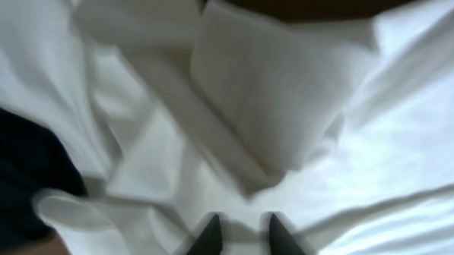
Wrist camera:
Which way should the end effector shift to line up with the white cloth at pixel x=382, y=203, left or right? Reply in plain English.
Relative to my fingers, the white cloth at pixel x=382, y=203 is on my right.
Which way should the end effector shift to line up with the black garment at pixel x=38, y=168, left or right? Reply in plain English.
Relative to my fingers, the black garment at pixel x=38, y=168 is on my left.
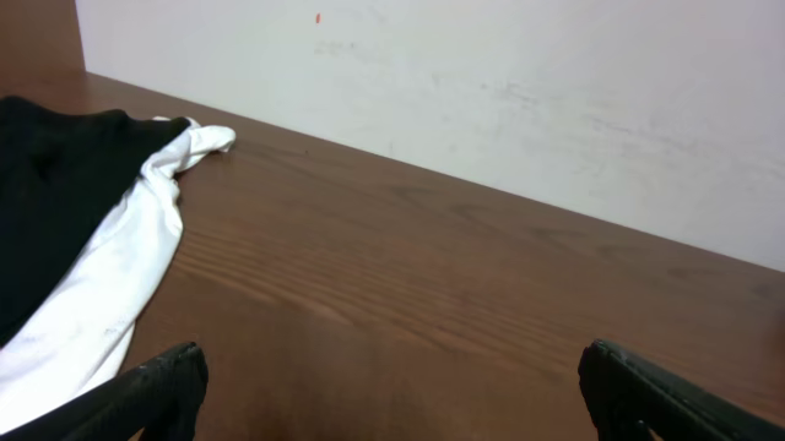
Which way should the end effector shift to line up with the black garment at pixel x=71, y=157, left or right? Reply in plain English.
Relative to my fingers, the black garment at pixel x=71, y=157 is on my left.
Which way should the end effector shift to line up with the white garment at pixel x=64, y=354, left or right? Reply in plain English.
Relative to my fingers, the white garment at pixel x=64, y=354 is on my left.
